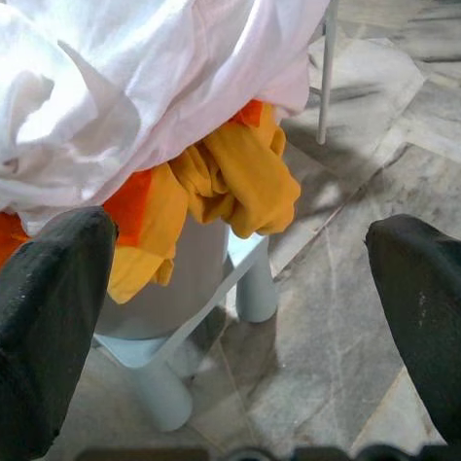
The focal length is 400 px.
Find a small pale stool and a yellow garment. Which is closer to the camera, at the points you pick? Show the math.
Small pale stool: pixel (162, 392), depth ≈ 60.9 cm
Yellow garment: pixel (231, 176), depth ≈ 25.9 cm
Compare the depths: 25.9 < 60.9
Answer: yellow garment
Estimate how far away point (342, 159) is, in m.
1.100
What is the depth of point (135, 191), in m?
0.226
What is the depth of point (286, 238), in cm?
94.7
